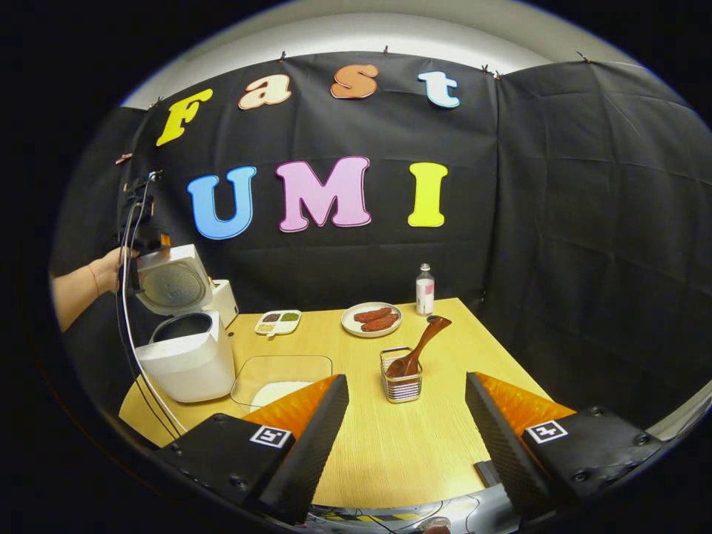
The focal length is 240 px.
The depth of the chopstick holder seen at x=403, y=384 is 40 cm.
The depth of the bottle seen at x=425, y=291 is 74 cm.
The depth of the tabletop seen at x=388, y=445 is 30 cm.
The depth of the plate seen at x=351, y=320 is 78 cm.
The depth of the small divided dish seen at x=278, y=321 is 80 cm.
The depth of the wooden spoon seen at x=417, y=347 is 43 cm.
